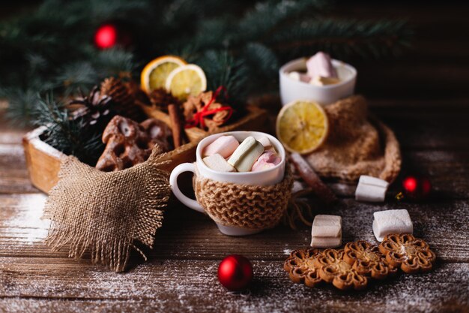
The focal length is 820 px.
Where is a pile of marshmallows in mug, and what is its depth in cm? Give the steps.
Pixel: (240, 154)
Opposite edges: (202, 154), (279, 156)
Apparent span = √((279 − 202)² + (156 − 154)²) = 77 px
Real span ≈ 7.5 cm
Depth = focal length × real span ÷ apparent span = 820 × 7.5 ÷ 77 = 79.9 cm
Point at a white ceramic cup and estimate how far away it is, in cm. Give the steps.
Pixel: (229, 176)
Opposite edges: (172, 191), (285, 157)
Apparent span = √((285 − 172)² + (191 − 157)²) = 118 px
Real span ≈ 11.3 cm
Depth = focal length × real span ÷ apparent span = 820 × 11.3 ÷ 118 = 78.5 cm
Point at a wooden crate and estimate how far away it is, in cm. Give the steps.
Pixel: (186, 153)
Opposite edges: (27, 164), (265, 119)
Apparent span = √((265 − 27)² + (164 − 119)²) = 242 px
Real span ≈ 26.3 cm
Depth = focal length × real span ÷ apparent span = 820 × 26.3 ÷ 242 = 89.1 cm
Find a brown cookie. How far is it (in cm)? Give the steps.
Pixel: (131, 142)
Opposite edges: (96, 164), (168, 126)
Apparent span = √((168 − 96)² + (164 − 126)²) = 81 px
Real span ≈ 8.6 cm
Depth = focal length × real span ÷ apparent span = 820 × 8.6 ÷ 81 = 87.1 cm
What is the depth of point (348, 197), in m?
0.901
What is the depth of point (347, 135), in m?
0.957
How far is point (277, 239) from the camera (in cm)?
82.8
